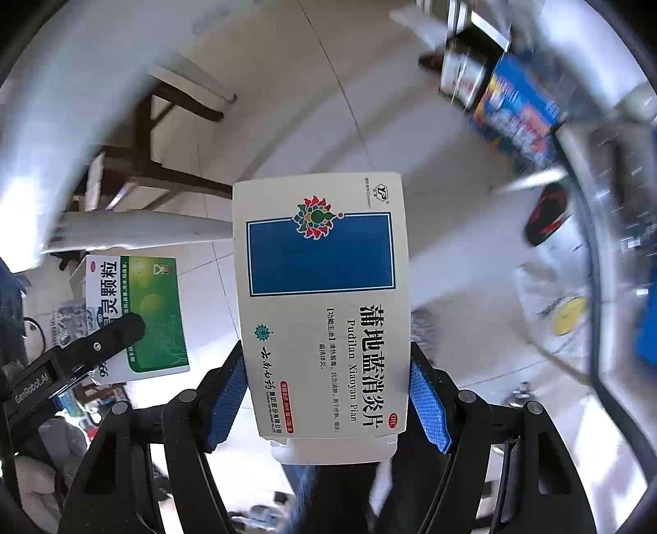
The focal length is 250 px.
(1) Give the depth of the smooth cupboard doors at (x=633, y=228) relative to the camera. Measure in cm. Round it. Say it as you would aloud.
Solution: smooth cupboard doors not visible
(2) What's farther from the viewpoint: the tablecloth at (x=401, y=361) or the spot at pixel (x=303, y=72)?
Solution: not visible
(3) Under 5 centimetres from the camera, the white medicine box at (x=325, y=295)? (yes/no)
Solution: no
